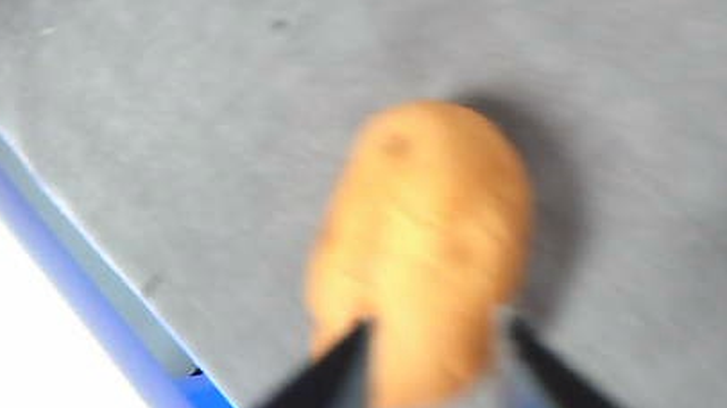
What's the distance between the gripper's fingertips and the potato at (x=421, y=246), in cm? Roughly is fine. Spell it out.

Eight centimetres.

